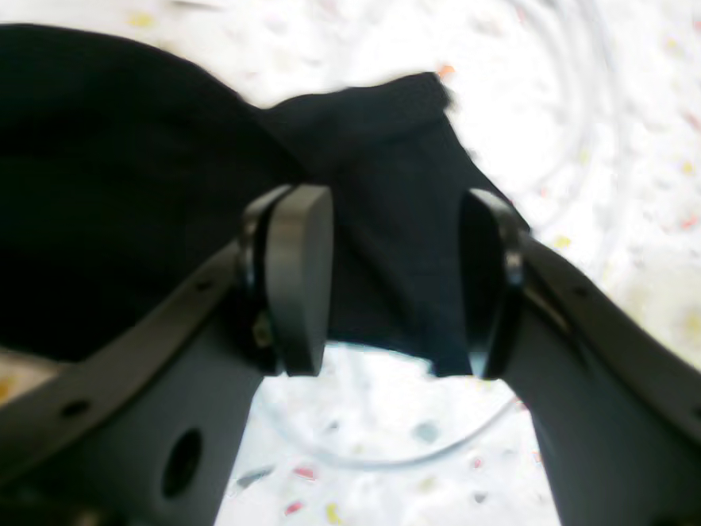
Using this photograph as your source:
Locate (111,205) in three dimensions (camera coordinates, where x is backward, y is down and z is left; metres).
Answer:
(-0.193, -0.024, 0.100)

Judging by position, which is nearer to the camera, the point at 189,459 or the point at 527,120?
the point at 189,459

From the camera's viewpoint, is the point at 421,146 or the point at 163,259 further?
the point at 421,146

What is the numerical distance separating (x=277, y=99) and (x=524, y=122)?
0.13m

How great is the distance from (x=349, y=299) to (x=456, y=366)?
6.7 centimetres

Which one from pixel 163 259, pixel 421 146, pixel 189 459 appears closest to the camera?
pixel 189 459

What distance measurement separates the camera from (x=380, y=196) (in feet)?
0.71

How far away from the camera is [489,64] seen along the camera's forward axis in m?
0.22

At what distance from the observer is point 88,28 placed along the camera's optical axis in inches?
7.77

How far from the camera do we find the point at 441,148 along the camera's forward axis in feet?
0.72

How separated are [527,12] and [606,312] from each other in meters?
0.22

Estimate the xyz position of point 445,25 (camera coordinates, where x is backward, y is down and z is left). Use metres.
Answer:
(-0.219, -0.123, -0.049)

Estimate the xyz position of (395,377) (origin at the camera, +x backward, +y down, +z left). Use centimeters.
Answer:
(-22.3, 5.9, -2.4)

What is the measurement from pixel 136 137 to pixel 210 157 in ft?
0.12

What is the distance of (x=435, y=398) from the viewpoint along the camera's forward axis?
0.23 m

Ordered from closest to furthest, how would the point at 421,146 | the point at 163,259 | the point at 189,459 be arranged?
the point at 189,459 → the point at 163,259 → the point at 421,146

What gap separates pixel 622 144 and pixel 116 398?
10.59 inches

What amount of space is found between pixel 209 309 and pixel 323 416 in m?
0.15

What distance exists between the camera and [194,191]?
18.8 cm

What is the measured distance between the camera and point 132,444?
6.0 cm

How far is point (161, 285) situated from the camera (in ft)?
0.60

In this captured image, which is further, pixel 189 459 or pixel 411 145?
pixel 411 145

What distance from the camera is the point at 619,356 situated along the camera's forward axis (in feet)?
0.20
